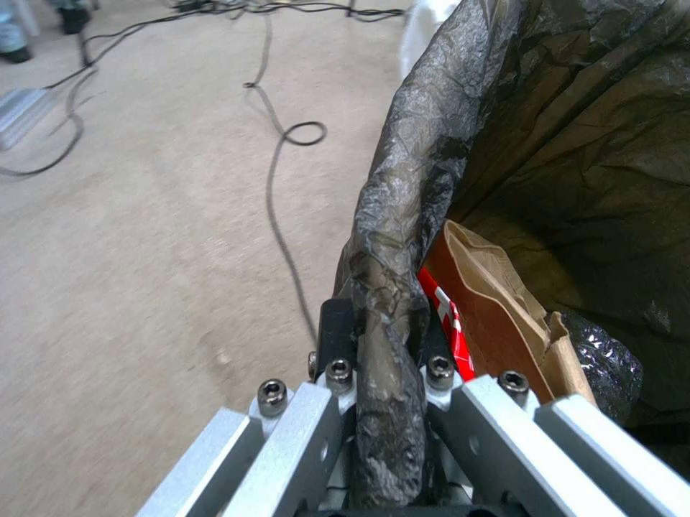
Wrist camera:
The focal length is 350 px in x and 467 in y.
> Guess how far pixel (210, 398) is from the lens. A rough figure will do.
roughly 616 mm
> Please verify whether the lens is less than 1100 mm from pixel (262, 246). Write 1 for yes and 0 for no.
1
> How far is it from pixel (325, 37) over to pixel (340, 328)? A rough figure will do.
roughly 1630 mm
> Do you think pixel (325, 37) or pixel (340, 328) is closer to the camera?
pixel (340, 328)
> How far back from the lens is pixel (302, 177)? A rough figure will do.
roughly 976 mm
